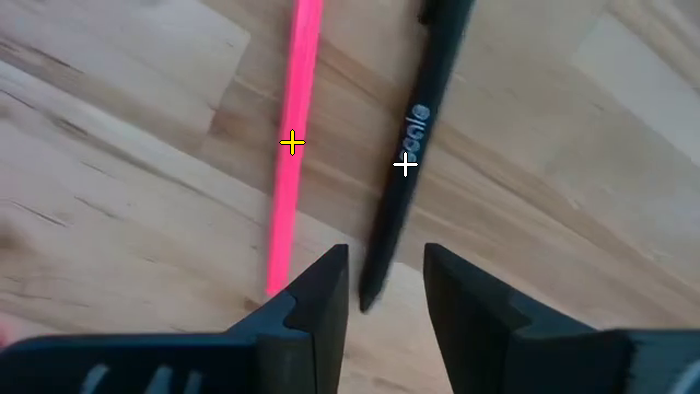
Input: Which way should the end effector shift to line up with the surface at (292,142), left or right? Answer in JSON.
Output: {"result": "left"}
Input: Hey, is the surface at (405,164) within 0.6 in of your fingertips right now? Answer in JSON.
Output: {"result": false}
